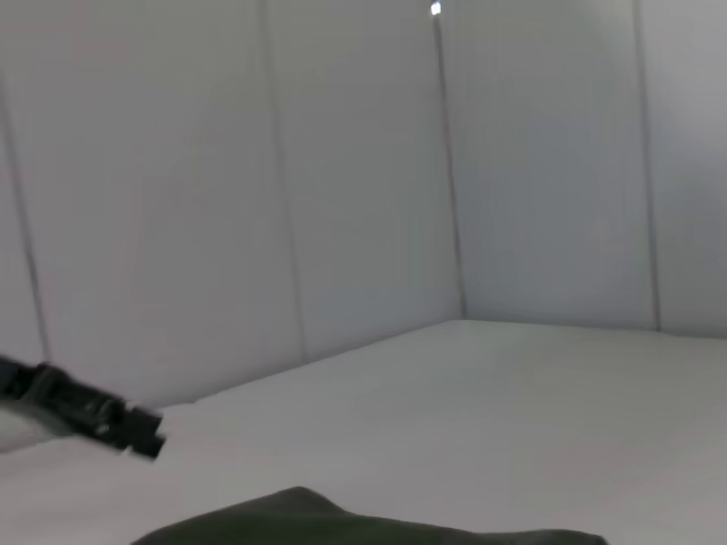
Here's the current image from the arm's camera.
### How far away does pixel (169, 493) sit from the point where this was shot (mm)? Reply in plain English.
Seen from the camera, pixel (169, 493) lies at a depth of 621 millimetres.

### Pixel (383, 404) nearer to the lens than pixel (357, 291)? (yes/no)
yes

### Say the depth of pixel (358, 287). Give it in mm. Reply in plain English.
From the viewpoint of this photo, pixel (358, 287) is 1174 millimetres away.

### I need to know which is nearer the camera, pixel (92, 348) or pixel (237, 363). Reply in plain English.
Comparing how far pixel (92, 348) and pixel (237, 363) are from the camera, the nearer is pixel (92, 348).

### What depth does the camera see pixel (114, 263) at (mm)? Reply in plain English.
From the lens, pixel (114, 263) is about 897 millimetres away.

